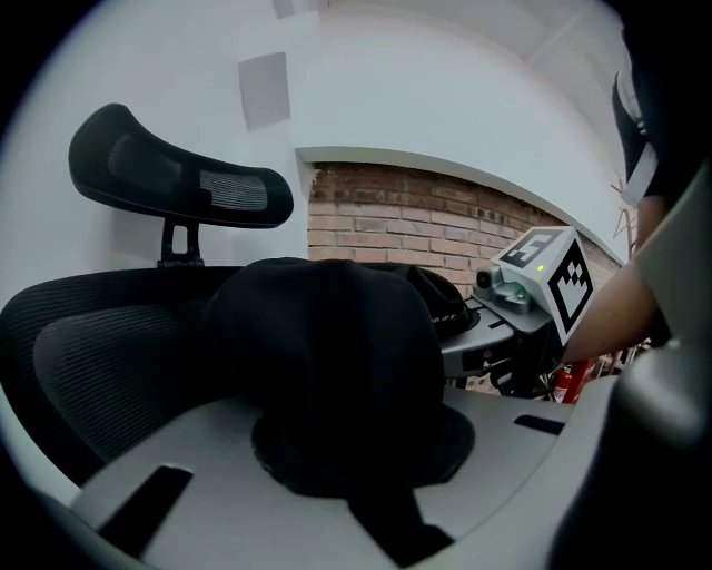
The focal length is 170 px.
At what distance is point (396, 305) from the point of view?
0.081m

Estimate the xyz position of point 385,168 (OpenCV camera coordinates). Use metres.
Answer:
(0.113, -0.472, 0.587)

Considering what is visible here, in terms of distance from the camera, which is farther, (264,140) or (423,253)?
(423,253)

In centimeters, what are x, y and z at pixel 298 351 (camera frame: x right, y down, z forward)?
(-2.7, 3.0, 7.2)

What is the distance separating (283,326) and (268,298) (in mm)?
17

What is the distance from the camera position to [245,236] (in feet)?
1.306

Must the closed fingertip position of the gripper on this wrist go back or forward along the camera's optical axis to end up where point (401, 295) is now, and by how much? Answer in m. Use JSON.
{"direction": "back", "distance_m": 0.026}

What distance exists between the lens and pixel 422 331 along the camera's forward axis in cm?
8.0

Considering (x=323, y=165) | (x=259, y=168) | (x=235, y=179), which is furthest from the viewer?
(x=323, y=165)

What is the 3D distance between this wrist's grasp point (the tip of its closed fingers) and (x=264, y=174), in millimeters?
386

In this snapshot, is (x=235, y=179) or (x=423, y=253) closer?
(x=235, y=179)

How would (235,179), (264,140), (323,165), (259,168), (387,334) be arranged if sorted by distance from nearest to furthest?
(387,334)
(235,179)
(259,168)
(264,140)
(323,165)

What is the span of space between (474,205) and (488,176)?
0.150 metres

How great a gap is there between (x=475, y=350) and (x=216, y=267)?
1.144 feet

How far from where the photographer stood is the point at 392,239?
2.034 ft

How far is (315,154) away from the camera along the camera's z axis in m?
0.474

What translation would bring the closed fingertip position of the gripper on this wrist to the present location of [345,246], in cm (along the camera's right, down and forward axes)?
(-5.2, -20.2, 50.6)

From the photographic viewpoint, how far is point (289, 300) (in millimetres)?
82

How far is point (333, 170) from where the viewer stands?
58.3cm

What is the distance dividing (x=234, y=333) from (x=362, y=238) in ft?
1.916

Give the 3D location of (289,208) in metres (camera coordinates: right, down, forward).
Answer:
(-0.137, -0.159, 0.312)

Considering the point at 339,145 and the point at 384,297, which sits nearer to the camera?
the point at 384,297

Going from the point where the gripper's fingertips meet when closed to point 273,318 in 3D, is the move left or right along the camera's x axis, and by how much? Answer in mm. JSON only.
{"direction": "left", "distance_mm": 49}

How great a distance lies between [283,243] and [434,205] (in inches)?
23.36

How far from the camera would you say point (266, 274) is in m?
0.088

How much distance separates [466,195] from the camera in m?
0.608

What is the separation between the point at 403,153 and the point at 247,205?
494mm
